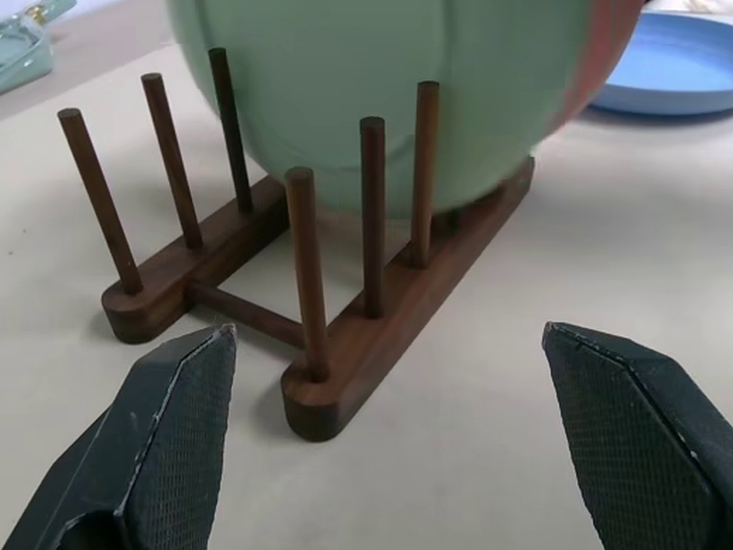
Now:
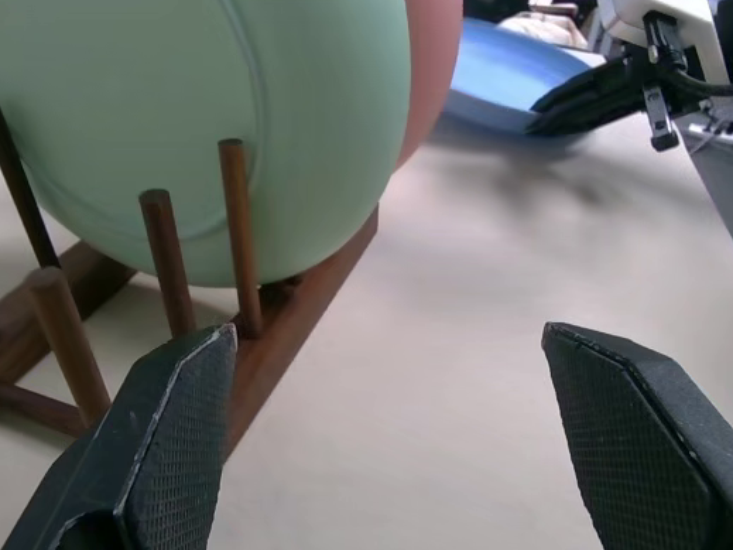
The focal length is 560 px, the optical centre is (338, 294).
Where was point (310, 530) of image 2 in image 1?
[465, 431]
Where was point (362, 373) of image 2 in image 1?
[514, 311]
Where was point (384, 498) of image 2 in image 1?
[533, 415]
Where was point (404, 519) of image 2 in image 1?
[552, 434]
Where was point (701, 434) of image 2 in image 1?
on the gripper
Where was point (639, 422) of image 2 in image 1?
on the gripper
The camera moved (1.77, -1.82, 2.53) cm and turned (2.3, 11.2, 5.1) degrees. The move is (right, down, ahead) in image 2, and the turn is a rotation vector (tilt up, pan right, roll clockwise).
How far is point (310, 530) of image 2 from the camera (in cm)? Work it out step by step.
In image 1: (465, 431)
Lens distortion: small
With the camera's turn undone = (465, 431) rotated by (-2.3, -11.2, -5.1) degrees = (367, 444)
Shift in y = 444 − 530 = -86 px
Pixels from centre = 444 − 294 = 150 px
Depth = (focal length × move down − pixels from centre × move ahead) ÷ shift = (560 × (-1.82) − 150 × 2.53) ÷ (-86) = (-1019.2 − 379.5) ÷ (-86) = -1398.7 ÷ (-86) = 16.3 cm
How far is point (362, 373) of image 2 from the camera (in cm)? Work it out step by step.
In image 1: (514, 311)
Lens distortion: small
With the camera's turn undone = (514, 311) rotated by (-2.3, -11.2, -5.1) degrees = (401, 322)
Shift in y = 322 − 373 = -51 px
Pixels from centre = 322 − 294 = 28 px
Depth = (focal length × move down − pixels from centre × move ahead) ÷ shift = (560 × (-1.82) − 28 × 2.53) ÷ (-51) = (-1019.2 − 70.84) ÷ (-51) = -1090.04 ÷ (-51) = 21.4 cm
